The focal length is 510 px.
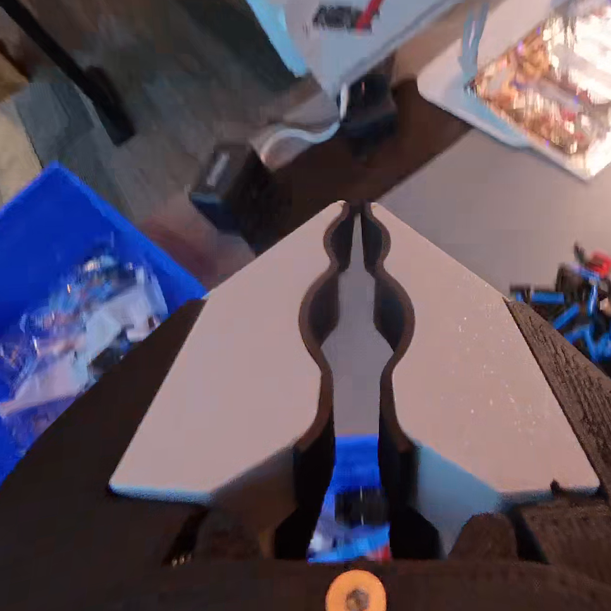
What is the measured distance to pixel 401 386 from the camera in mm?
79

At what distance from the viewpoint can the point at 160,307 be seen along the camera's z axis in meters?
0.49

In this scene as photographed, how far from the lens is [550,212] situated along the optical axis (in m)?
0.41

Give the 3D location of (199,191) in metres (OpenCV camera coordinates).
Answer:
(-0.098, -0.111, 0.486)

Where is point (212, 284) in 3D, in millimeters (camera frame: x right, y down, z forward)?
(-88, -24, 510)

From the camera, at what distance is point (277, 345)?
0.289 feet

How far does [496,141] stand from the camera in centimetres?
45.6

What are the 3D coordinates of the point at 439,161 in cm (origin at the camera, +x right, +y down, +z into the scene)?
(13.1, -14.2, 47.2)

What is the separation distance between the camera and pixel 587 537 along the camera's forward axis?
0.195 ft

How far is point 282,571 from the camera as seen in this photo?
0.185ft

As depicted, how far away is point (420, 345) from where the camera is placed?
0.09 m

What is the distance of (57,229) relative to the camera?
1.793ft
